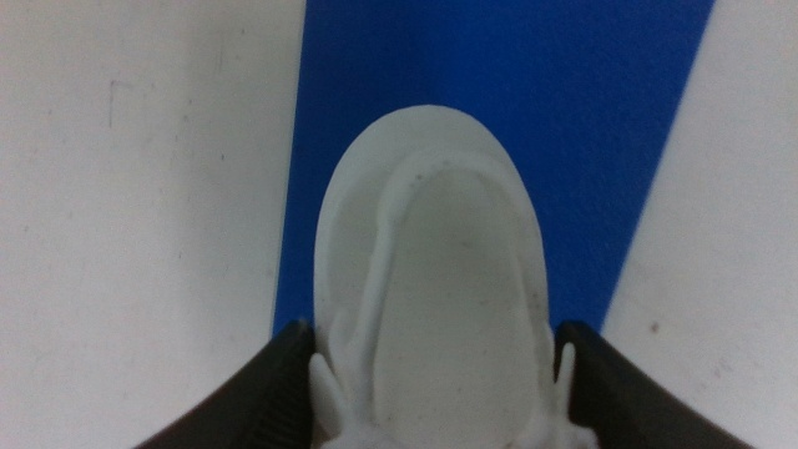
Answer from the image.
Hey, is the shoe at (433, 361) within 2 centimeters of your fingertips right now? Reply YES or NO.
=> YES
